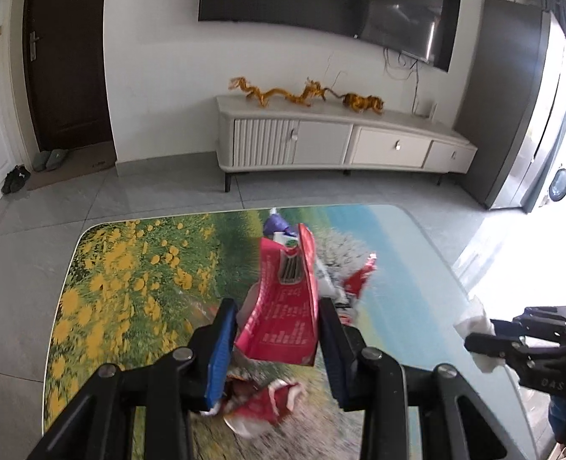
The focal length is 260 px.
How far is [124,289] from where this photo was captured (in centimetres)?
27.1

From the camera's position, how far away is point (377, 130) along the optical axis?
1222mm

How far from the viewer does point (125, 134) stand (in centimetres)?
114.4

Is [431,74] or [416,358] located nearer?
[416,358]

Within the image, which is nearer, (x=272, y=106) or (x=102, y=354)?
(x=102, y=354)

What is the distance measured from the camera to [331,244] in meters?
0.374

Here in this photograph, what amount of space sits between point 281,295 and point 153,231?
0.300m

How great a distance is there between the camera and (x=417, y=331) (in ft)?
0.904

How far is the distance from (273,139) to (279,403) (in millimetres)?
1083

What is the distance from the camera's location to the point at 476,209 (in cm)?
151.2

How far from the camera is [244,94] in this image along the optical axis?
1.187 m

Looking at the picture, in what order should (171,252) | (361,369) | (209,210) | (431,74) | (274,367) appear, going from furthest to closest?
(431,74) → (209,210) → (171,252) → (274,367) → (361,369)

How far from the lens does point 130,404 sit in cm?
5.6

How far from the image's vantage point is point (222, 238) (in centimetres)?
35.7

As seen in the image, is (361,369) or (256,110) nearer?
(361,369)

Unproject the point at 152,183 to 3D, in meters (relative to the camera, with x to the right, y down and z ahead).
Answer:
(-0.692, -0.249, 1.237)

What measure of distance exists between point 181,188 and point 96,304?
106.9 cm

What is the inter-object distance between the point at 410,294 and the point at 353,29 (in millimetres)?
1352

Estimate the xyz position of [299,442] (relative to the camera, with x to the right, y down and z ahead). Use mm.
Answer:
(16, 191, 176)

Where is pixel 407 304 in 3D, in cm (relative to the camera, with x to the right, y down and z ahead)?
(16.5, 9.8, 30.5)

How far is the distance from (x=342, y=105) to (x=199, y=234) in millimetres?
1241

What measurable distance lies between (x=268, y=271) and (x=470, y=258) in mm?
1411

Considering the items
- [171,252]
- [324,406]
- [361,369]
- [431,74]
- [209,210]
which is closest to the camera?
[361,369]
